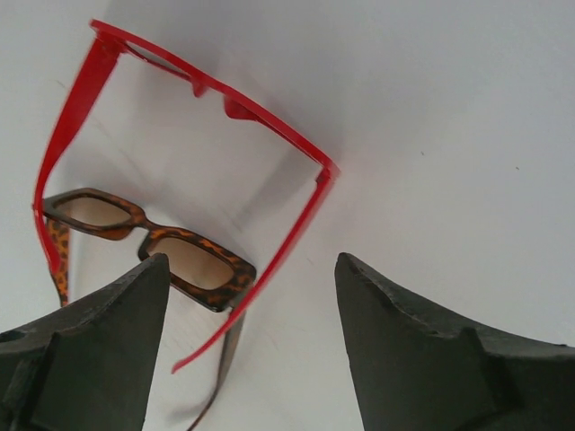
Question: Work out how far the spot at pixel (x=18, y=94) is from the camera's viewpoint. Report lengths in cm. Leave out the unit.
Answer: 27.6

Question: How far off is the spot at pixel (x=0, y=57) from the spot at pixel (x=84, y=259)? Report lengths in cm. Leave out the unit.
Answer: 16.9

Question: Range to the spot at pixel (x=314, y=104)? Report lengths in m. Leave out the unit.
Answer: 0.199

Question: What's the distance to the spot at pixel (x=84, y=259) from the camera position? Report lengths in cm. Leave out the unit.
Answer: 27.8

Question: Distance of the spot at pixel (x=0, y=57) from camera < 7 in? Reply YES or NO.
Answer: NO

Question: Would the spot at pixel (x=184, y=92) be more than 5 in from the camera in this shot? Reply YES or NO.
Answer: YES

